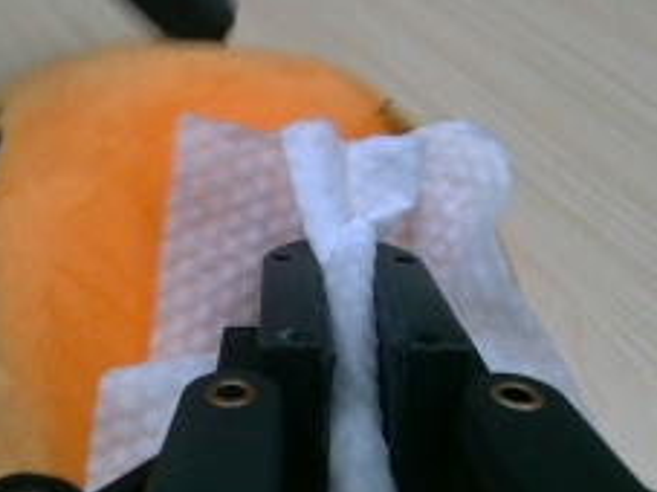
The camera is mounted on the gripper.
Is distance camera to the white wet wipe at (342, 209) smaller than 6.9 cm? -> no
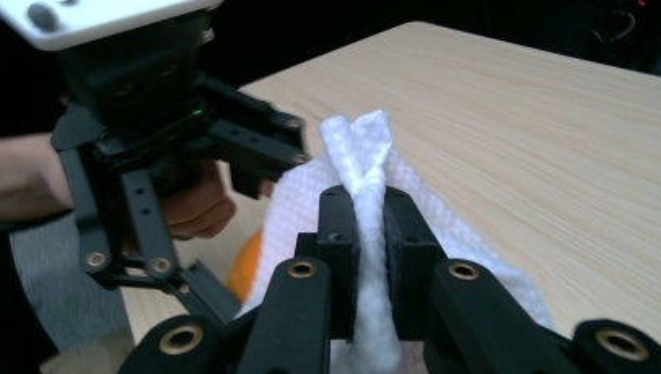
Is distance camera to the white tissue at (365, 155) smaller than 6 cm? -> no
